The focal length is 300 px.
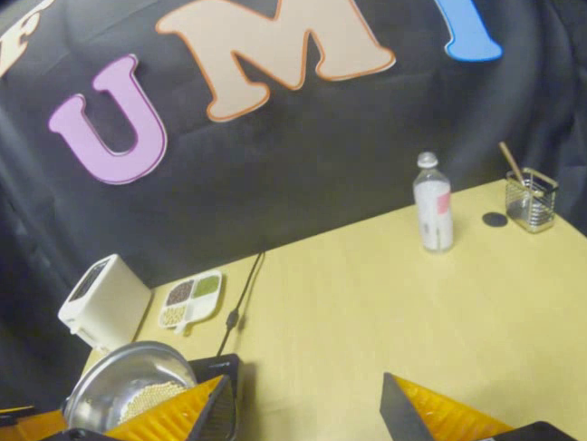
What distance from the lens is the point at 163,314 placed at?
582mm

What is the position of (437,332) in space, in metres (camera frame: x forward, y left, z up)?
(0.337, -0.200, -0.168)

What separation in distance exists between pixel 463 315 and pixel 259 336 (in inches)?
13.06

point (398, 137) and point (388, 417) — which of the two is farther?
point (398, 137)

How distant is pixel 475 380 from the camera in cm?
24.8

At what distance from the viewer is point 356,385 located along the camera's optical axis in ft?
1.02

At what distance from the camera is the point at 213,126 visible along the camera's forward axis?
1.771 feet

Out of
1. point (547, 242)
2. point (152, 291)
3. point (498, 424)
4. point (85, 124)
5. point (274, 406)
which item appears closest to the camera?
point (498, 424)

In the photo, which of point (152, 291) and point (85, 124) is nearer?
point (85, 124)

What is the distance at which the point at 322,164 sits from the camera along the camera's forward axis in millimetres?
591

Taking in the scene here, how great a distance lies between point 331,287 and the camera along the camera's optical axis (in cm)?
50.4

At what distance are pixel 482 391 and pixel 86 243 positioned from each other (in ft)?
3.09

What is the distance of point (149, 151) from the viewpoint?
0.56 meters

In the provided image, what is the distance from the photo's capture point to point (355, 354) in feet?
1.17

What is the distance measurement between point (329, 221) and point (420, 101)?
371 millimetres

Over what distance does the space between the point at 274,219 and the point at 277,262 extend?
0.11 m

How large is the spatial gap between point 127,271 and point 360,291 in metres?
0.57

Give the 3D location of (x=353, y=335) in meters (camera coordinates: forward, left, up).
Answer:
(0.389, -0.089, -0.189)

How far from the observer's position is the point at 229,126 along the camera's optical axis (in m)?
0.54

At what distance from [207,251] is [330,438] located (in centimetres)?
54.5

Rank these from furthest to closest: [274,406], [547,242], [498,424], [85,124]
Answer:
1. [85,124]
2. [547,242]
3. [274,406]
4. [498,424]

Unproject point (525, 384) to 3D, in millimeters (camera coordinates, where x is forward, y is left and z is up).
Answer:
(207, -281, -205)

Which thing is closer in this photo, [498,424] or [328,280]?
[498,424]
